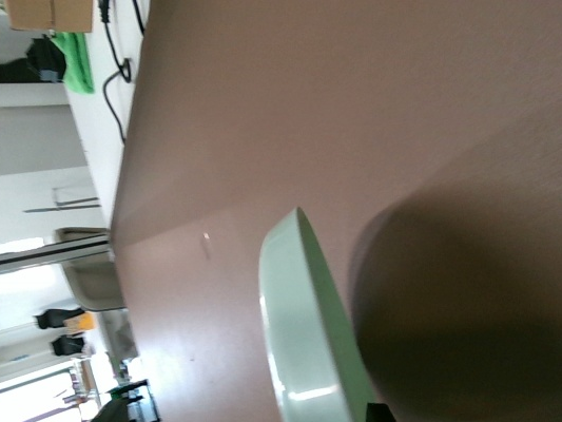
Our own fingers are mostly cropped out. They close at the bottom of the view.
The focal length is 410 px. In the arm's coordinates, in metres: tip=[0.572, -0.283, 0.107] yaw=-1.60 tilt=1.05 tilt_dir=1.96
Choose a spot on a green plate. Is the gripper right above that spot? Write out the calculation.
Green plate: at (308, 369)
Spot straight below the gripper: (434, 322)
Error right in the image ≈ 0.012 m, after correcting for the viewing angle (in raw pixels, the point is left of the landing spot)
Error up in the image ≈ 0.021 m, after correcting for the viewing angle (in raw pixels, the point is below the landing spot)
Image right, in the arm's axes = (cos(yaw), sin(yaw)) = (cos(-1.60), sin(-1.60)) = (-0.029, -1.000)
Image up, in the arm's axes = (-sin(yaw), cos(yaw)) = (1.000, -0.029)
Move = error right × image right + error up × image up = 0.012 × (-0.029, -1.000) + 0.021 × (1.000, -0.029) = (0.021, -0.013) m
Target = tip + move = (0.572, -0.283) + (0.021, -0.013) = (0.593, -0.296) m
Distance to move = √(0.021² + (-0.013)²) = 0.025 m
Lined up (within 0.02 m)? 0.025 ≥ 0.02, so no
